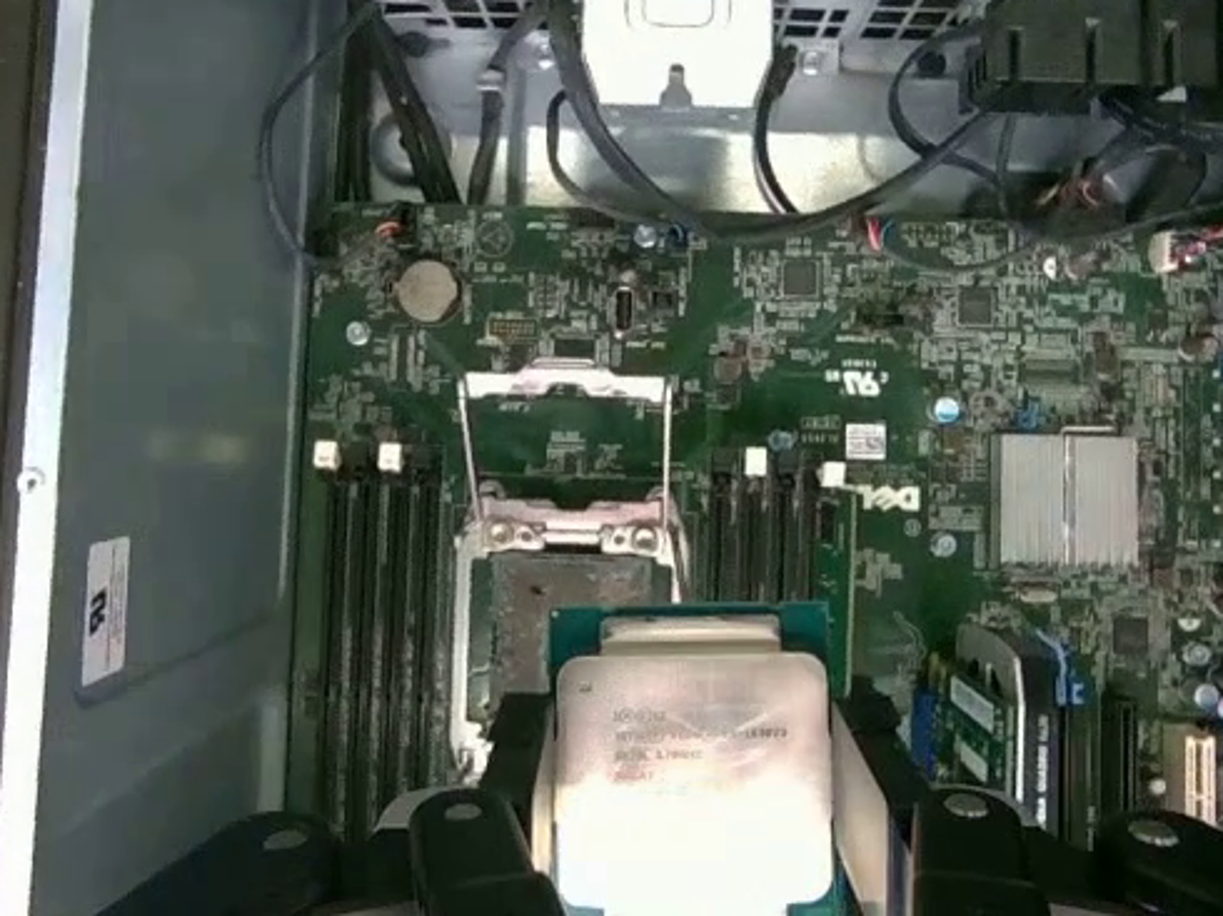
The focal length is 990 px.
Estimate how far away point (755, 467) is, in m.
0.31
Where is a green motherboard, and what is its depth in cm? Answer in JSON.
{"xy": [927, 453], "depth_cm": 32.3}
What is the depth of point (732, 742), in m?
0.15
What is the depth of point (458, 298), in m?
0.33
